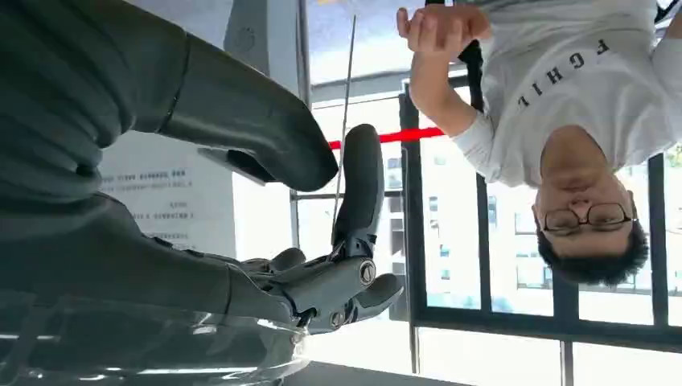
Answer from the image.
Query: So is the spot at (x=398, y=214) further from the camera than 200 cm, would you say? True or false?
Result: True
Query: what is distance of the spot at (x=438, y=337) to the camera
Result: 307.2 cm
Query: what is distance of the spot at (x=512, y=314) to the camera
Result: 283.6 cm
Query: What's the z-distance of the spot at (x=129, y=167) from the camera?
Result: 331.5 cm
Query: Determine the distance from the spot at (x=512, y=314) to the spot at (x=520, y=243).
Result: 59.3 cm
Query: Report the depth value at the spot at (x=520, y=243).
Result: 282.8 cm
